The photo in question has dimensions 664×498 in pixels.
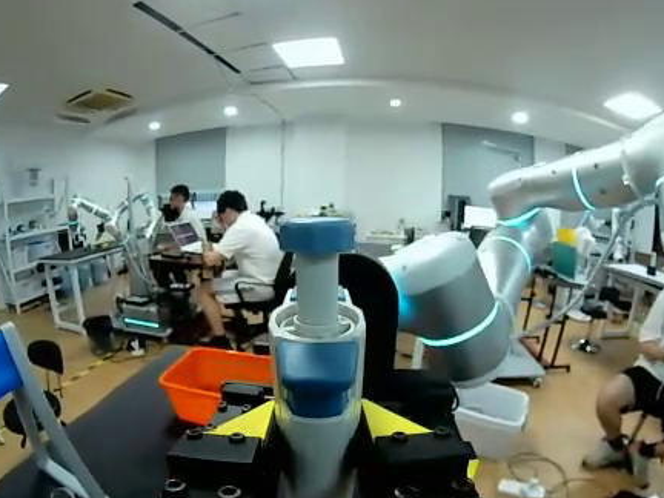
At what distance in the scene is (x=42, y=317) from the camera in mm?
2595

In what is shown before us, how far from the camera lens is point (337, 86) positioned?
140.07 inches

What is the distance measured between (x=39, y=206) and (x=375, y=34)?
4.718 meters

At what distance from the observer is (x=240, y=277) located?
2346mm

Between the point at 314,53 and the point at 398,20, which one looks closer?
the point at 398,20

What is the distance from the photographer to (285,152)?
5.389 meters

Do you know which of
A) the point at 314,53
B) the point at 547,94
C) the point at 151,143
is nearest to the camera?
the point at 314,53

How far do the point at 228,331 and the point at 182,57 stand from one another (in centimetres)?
269.2

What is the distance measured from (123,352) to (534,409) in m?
3.034

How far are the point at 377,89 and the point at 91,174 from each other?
4.579m

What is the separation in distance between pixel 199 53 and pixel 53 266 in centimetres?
325.1

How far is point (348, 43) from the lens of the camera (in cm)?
262.6

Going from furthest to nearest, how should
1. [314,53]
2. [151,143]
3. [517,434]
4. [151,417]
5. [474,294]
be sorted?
[151,143] > [314,53] > [517,434] > [151,417] > [474,294]

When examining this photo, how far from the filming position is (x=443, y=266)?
0.310 metres

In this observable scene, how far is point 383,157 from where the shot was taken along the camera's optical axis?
16.897ft

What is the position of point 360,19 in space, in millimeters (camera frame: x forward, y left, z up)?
(2150, -252, 1863)

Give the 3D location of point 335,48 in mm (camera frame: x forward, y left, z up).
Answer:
(2603, -59, 1858)

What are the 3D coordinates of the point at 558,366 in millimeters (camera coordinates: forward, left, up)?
(1983, -1797, -860)

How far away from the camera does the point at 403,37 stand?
2.429 m

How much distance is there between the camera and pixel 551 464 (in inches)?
42.73

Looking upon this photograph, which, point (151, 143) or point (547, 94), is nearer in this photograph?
point (547, 94)

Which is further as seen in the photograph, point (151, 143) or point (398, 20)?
point (151, 143)

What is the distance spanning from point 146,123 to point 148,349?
12.583 ft
